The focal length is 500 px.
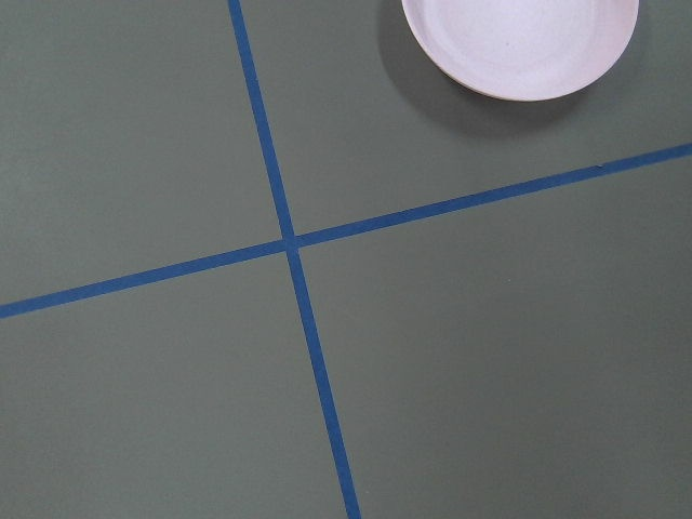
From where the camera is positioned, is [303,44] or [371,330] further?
[303,44]

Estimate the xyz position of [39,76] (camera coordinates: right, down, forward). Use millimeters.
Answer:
(-265, -160, 432)

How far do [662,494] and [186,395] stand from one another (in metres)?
0.39

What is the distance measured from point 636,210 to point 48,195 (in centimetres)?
49.7

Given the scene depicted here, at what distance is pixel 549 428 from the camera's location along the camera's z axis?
1.324 feet

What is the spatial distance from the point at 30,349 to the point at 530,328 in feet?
1.33

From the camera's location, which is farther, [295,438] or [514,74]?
[514,74]

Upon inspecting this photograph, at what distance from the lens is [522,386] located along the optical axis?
1.336 ft

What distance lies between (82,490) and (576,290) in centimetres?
42.8

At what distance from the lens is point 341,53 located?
0.44m

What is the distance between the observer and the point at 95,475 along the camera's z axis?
0.39 m

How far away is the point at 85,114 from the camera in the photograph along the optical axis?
428 millimetres

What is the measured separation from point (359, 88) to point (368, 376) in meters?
0.25

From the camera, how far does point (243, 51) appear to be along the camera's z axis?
43.7cm

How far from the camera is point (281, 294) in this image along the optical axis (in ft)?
1.35

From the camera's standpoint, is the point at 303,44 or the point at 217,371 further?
the point at 303,44

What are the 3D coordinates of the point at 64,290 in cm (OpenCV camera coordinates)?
(-23.0, 2.3, 41.0)

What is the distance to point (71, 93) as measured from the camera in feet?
1.41

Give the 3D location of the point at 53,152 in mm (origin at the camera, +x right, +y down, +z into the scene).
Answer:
(-248, -92, 424)

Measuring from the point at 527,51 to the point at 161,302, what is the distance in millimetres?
378

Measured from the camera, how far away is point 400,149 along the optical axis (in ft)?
1.41
